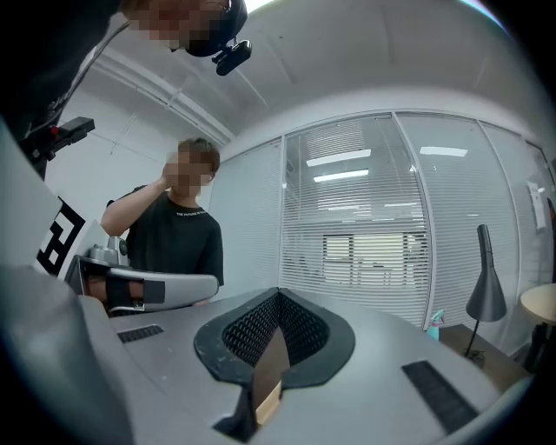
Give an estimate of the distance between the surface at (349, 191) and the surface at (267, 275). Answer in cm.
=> 88.9
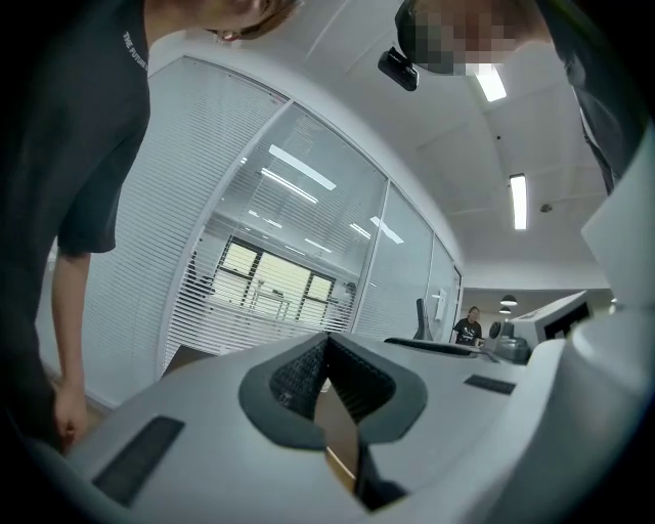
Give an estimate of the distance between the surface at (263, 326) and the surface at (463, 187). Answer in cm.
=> 341.7
